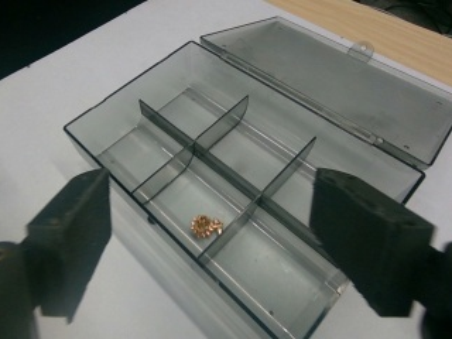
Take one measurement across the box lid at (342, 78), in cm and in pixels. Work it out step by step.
Actual span ~ 17.8 cm
Opposite edges: (250, 24), (446, 139)
Apparent span = sqrt((446 - 250)**2 + (139 - 24)**2) = 227 px
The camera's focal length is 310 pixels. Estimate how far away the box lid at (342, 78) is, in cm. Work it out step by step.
Depth = focal length * actual span / apparent span = 310 * 17.8 / 227 = 24.3 cm
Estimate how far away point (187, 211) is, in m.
0.21
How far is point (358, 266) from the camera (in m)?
0.08
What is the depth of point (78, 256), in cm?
7.2
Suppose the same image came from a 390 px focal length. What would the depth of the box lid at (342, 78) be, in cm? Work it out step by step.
Depth = focal length * actual span / apparent span = 390 * 17.8 / 227 = 30.6 cm
